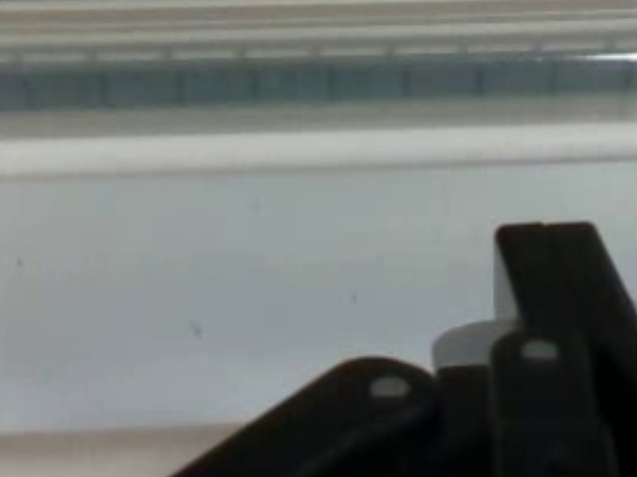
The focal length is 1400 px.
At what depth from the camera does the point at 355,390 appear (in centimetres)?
14.0

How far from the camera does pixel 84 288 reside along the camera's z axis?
44.3cm

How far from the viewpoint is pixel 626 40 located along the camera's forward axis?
44.4 centimetres

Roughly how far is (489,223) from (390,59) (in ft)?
0.202

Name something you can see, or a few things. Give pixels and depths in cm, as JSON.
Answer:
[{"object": "door", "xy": [174, 281], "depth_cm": 44.3}]

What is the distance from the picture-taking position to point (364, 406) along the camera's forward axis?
5.39 inches

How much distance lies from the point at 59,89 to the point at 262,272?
3.36 inches

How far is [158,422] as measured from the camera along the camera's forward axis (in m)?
0.425

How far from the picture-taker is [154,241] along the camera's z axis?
448 mm

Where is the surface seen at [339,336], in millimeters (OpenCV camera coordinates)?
(6, 30, 435)

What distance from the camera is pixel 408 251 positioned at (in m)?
0.445

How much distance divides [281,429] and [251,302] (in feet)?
1.004

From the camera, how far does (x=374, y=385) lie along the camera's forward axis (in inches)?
5.54

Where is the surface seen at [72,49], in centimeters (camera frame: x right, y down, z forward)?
(-7.7, -5.9, 43.8)
